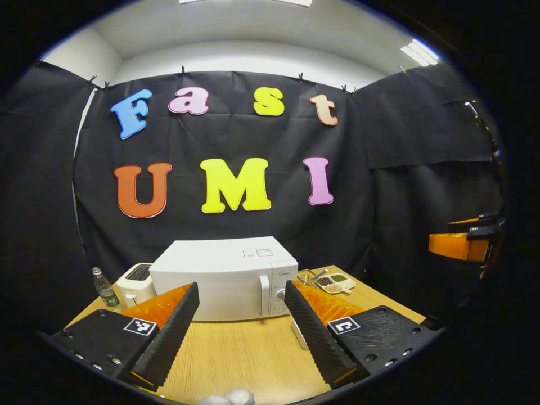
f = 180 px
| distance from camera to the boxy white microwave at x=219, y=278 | 0.387 metres |
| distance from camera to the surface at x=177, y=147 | 0.750 metres |
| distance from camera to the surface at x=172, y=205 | 0.744 metres |
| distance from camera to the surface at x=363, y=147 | 1.003 metres |
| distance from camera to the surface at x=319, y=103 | 0.958 metres |
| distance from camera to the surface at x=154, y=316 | 0.068 metres |
